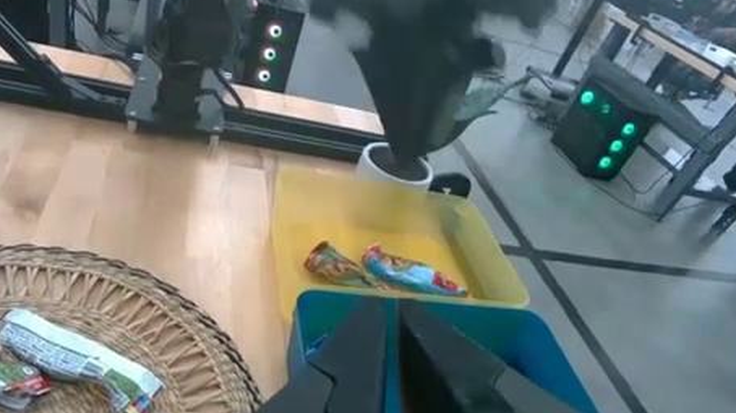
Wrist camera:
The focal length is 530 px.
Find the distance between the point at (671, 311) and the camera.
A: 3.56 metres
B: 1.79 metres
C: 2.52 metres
C: 2.52 metres
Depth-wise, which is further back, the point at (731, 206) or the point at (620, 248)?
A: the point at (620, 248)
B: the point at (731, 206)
B: the point at (731, 206)
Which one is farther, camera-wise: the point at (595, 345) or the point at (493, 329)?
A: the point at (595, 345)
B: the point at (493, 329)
A: the point at (595, 345)
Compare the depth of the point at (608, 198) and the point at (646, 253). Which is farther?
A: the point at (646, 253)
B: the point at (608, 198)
B: the point at (608, 198)
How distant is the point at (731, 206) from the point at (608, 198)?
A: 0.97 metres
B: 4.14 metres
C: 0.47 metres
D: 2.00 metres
A: 0.97 metres
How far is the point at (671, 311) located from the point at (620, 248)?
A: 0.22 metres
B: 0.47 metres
B: 0.47 metres
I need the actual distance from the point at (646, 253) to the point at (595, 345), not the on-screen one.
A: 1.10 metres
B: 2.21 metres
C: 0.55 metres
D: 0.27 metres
A: 1.10 metres
